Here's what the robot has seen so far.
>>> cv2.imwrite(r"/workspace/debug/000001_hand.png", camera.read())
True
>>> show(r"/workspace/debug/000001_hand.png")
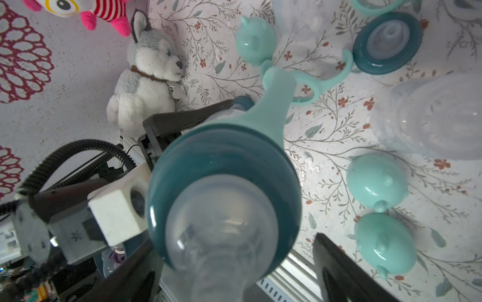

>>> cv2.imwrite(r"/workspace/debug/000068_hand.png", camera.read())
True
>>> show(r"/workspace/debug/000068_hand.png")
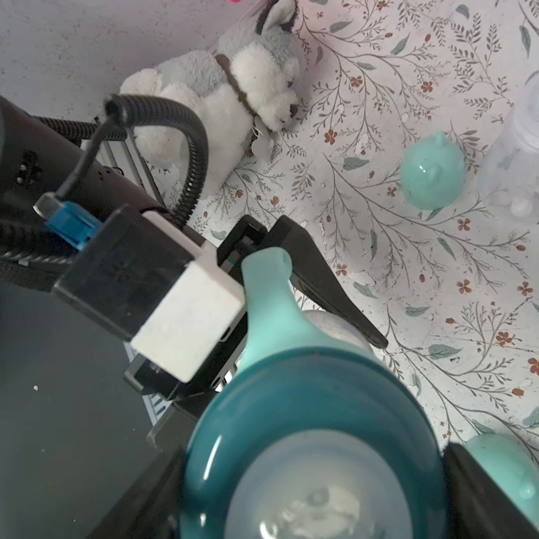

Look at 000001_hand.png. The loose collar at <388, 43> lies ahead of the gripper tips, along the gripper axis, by 17 centimeters.
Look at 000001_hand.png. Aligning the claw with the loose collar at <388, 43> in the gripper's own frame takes 18 centimeters right and 10 centimeters up.
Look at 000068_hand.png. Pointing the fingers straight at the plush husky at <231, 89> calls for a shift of 10 centimeters left and 8 centimeters up.
